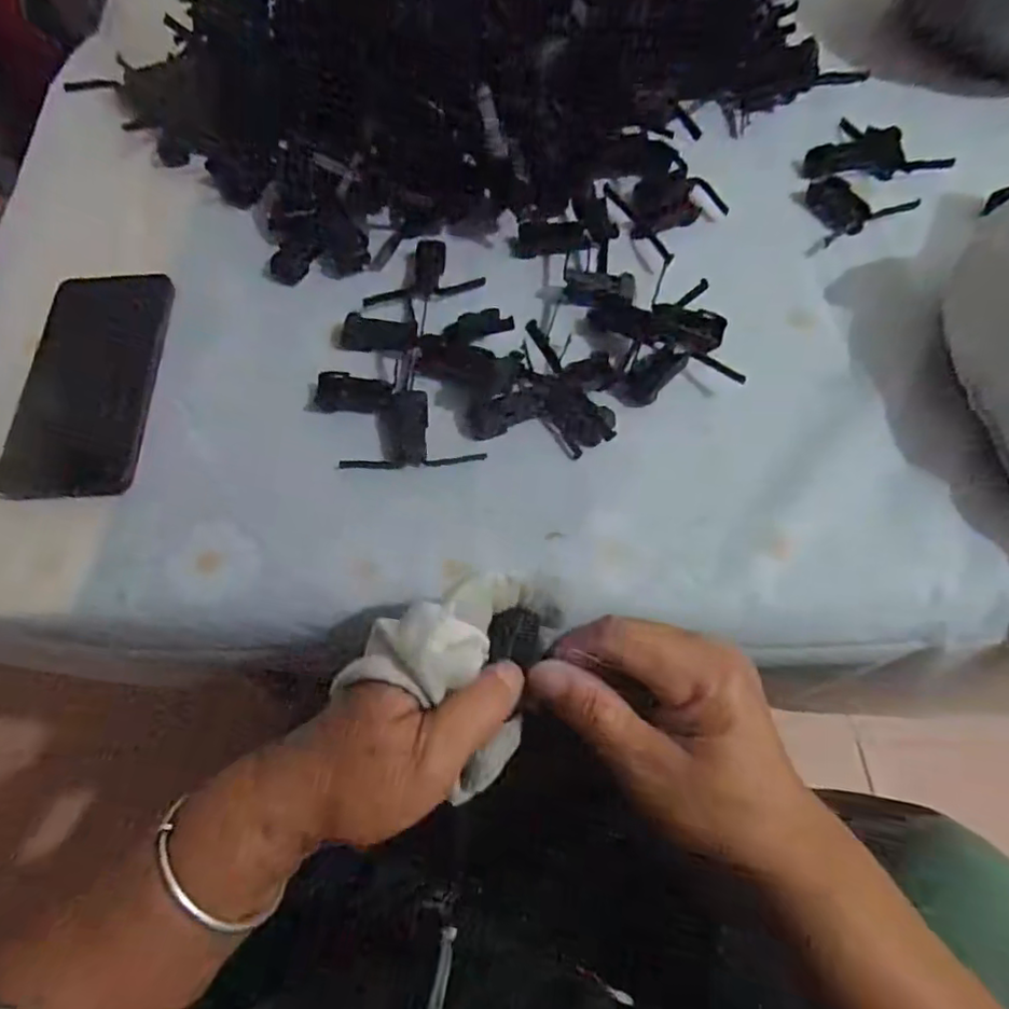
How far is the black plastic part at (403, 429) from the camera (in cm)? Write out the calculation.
Edge pixels: (337, 463), (485, 458)
True size ≈ 8.9 cm
Apparent size = √((485 − 337)² + (463 − 458)²) = 148 px
Focal length ≈ 650 px
Depth = focal length × true size ÷ apparent size = 650 × 8.9 ÷ 148 = 39.1 cm
